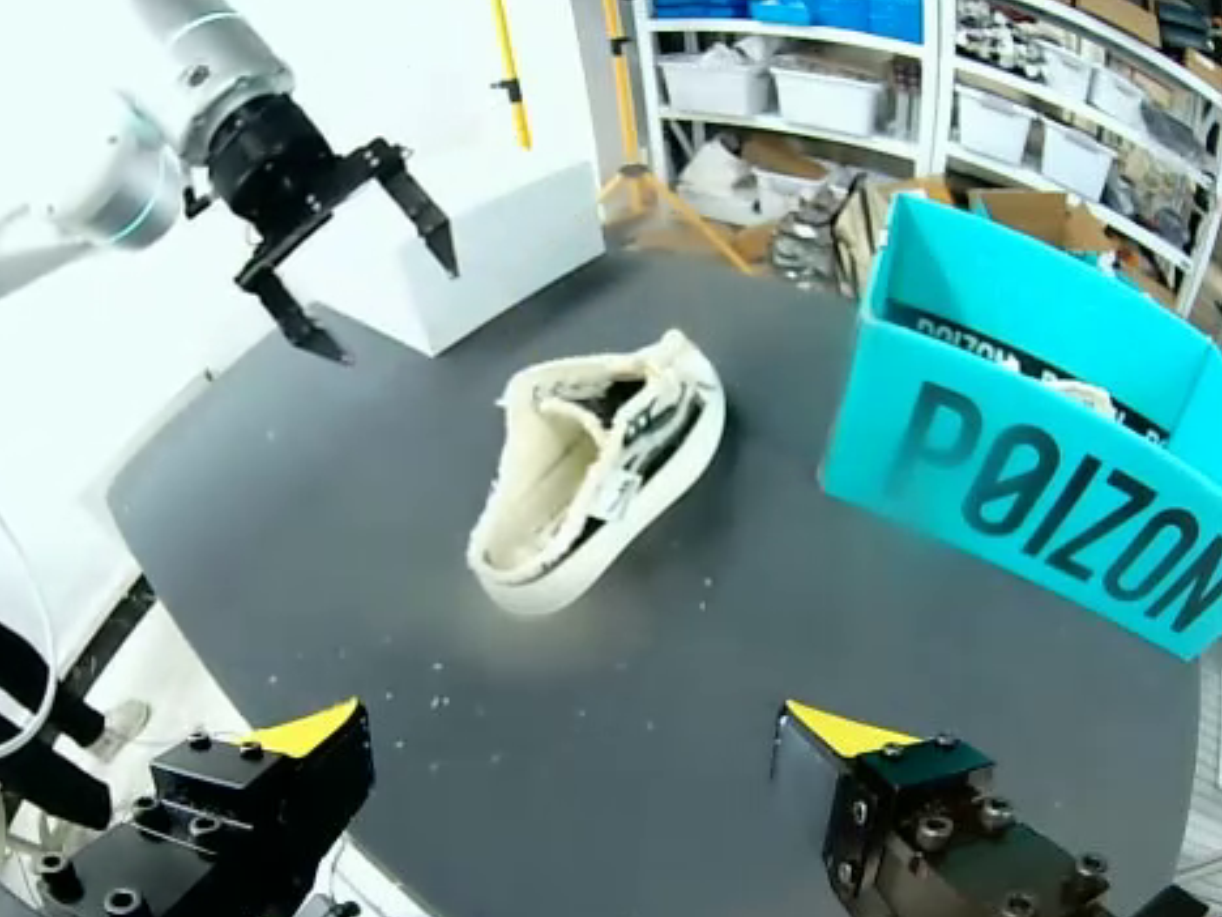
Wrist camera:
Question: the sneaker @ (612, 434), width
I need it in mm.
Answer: Around 133 mm, I'd say.

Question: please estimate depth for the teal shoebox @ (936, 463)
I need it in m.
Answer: The camera is 0.306 m from the teal shoebox @ (936, 463).

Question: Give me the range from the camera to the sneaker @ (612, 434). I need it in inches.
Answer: Looks like 12.9 in.

